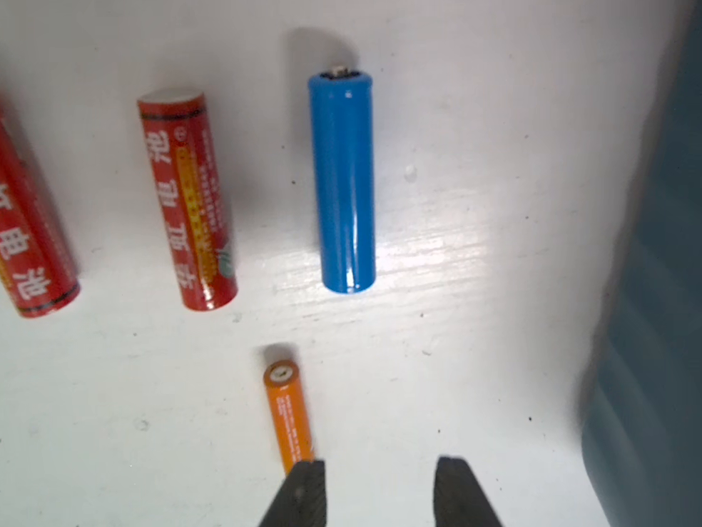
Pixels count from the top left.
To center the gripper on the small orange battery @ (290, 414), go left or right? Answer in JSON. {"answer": "left"}
